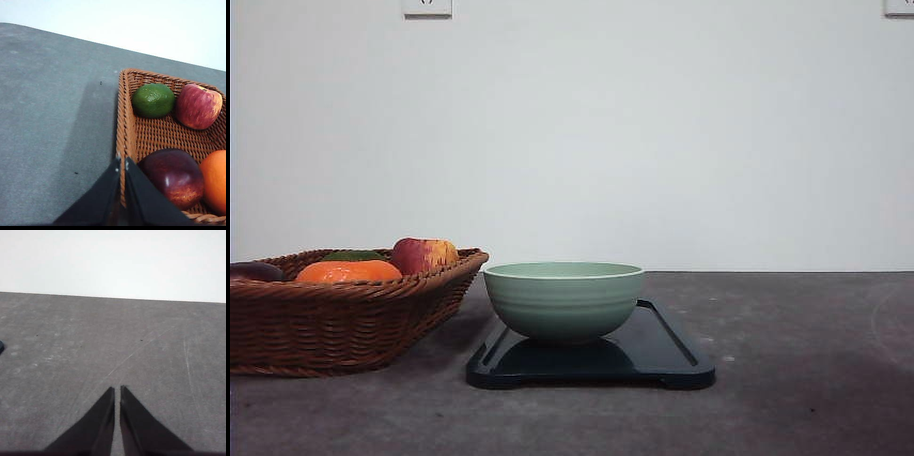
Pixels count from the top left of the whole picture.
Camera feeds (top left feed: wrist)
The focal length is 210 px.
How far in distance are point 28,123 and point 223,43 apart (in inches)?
25.49

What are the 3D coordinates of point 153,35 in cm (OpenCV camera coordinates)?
(12.9, -24.8, 68.0)

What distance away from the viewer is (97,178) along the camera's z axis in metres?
0.26

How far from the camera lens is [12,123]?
0.31 m

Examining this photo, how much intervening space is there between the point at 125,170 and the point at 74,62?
1.538 feet

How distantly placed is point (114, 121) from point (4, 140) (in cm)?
16.3

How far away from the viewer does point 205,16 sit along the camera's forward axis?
0.64 m

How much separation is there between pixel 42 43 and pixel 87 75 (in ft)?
0.67

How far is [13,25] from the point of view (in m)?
0.68

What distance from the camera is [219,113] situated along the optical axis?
361mm

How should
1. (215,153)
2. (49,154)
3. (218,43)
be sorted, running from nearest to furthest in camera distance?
(215,153)
(49,154)
(218,43)

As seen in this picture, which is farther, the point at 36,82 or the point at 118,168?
the point at 36,82

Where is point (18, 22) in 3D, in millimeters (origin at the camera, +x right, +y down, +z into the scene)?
(-295, -281, 687)

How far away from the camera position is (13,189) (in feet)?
0.74

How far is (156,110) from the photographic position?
33.9 centimetres

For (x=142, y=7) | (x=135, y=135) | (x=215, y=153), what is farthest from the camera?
(x=142, y=7)

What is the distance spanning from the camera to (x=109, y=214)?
7.9 centimetres

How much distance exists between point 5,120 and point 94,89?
18.3 cm

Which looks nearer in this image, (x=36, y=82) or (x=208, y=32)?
(x=36, y=82)

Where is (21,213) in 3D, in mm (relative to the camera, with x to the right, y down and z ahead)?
(-86, 95, 207)

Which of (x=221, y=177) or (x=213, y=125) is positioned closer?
(x=221, y=177)

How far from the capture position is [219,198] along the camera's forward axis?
0.20 metres

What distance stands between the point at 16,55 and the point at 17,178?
0.35m
